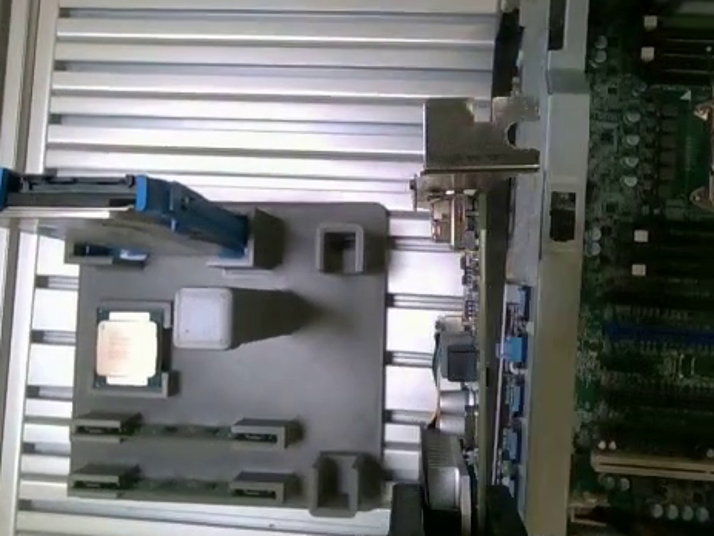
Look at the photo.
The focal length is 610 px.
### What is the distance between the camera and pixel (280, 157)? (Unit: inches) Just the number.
16.6

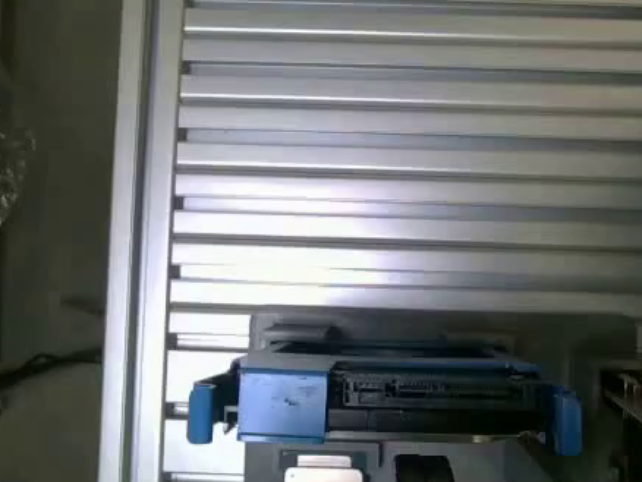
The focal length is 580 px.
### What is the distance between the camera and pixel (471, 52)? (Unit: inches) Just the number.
12.9

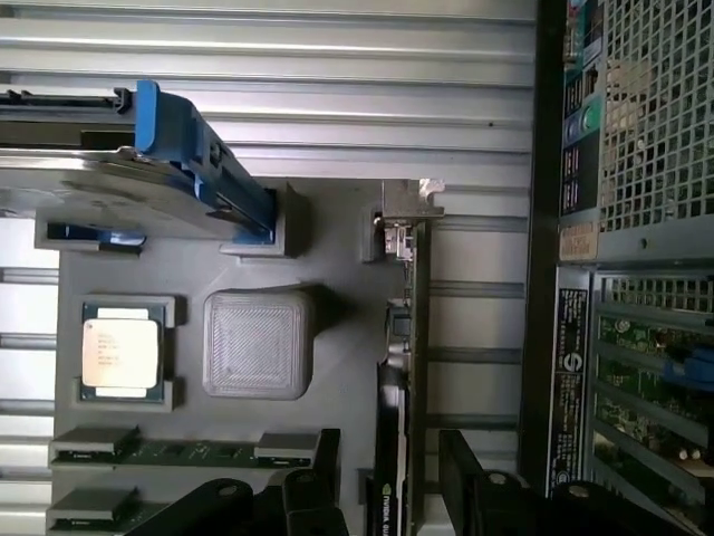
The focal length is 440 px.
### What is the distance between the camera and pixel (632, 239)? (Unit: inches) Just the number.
6.8

